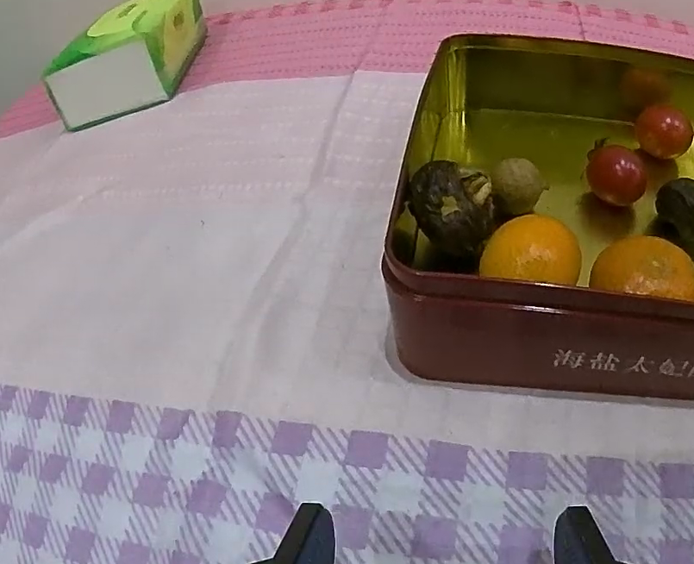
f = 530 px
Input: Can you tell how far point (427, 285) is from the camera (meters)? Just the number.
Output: 0.149
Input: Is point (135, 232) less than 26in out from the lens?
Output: yep
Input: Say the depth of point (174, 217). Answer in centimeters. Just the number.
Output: 27.1
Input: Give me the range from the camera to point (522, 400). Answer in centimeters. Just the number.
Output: 16.8
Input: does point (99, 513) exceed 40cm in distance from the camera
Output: nope
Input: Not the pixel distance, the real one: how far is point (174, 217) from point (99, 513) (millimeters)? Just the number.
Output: 155
